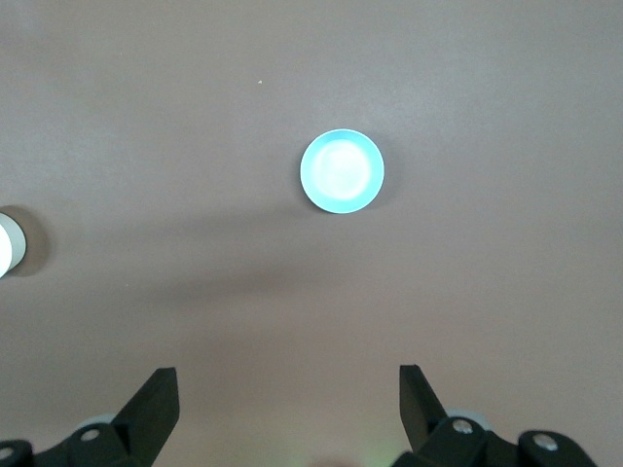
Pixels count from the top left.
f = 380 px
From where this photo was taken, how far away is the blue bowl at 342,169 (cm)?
58 centimetres.
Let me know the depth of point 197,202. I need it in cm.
That's 60 centimetres.
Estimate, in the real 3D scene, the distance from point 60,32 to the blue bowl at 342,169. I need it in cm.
Around 47 centimetres.
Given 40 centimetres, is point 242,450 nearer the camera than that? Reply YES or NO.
NO
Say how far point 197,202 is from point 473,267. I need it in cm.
approx 46 centimetres
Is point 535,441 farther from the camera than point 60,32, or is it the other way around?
Point 60,32 lies farther out.
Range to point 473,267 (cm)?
Around 61 centimetres.
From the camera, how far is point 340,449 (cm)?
The camera is 68 centimetres from point 340,449.
